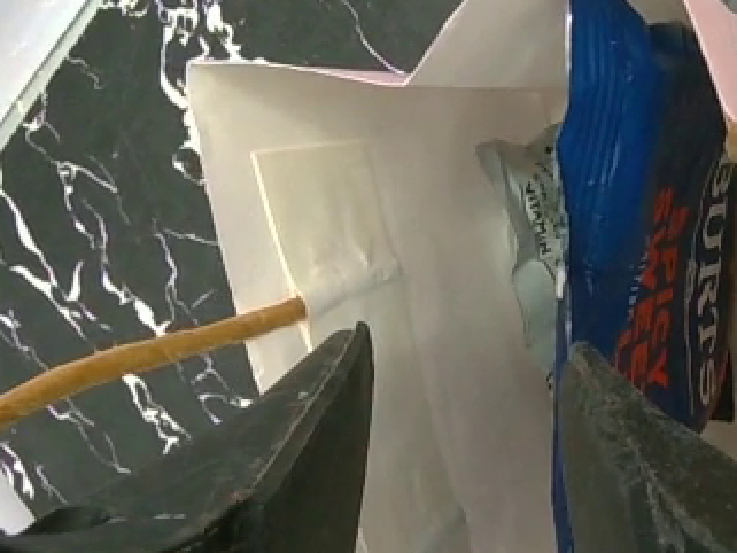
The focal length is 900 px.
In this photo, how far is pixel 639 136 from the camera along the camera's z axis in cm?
15.1

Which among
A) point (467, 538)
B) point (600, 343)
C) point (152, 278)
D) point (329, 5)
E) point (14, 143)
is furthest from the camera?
point (14, 143)

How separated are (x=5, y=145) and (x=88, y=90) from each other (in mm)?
67

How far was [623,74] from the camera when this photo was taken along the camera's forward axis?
14.7 cm

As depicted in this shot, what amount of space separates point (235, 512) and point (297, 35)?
0.33 metres

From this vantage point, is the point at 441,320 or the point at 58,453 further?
the point at 58,453

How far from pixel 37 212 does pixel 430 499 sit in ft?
1.17

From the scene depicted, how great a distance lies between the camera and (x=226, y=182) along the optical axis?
0.16 meters

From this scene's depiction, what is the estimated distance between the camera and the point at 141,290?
0.46 meters

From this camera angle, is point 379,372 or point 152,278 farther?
point 152,278

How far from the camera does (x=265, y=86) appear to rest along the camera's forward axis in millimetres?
161

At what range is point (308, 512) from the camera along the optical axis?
0.316ft

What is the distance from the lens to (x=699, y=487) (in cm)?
8.2

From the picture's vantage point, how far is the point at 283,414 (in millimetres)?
107

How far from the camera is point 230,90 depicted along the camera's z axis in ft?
0.52

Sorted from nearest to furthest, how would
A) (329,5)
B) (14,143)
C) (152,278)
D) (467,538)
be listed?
(467,538)
(329,5)
(152,278)
(14,143)

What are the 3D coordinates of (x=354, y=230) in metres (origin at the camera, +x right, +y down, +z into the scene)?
(-0.002, -0.009, 0.179)

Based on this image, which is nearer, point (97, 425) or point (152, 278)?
point (152, 278)

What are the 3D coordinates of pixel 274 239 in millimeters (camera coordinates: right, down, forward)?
(-16, -7, 164)

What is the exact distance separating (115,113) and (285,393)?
362 millimetres

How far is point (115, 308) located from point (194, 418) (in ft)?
0.23

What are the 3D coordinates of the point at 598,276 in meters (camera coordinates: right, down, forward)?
(0.042, 0.000, 0.163)

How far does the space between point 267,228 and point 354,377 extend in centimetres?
4.5
